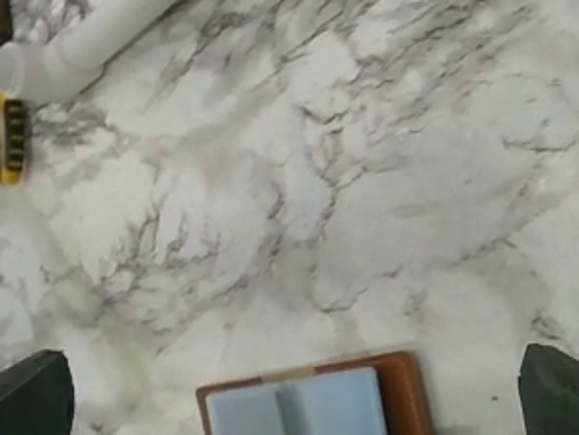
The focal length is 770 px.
camera distance: pixel (223, 242) less than pixel (38, 217)? -> Yep
camera distance: pixel (363, 221) less than pixel (488, 53)? -> Nope
camera distance: pixel (443, 65) less than pixel (277, 229)? -> Yep
Tell me the distance between the camera and pixel (396, 328). -> Pixel (396, 328) sits about 34.1 centimeters away.
How far apart are pixel (38, 217) and pixel (443, 65) in real space, point to point? -> approx 34.8 centimeters
What distance is there between pixel (396, 328) and pixel (277, 229)? -> It comes to 8.5 centimeters.
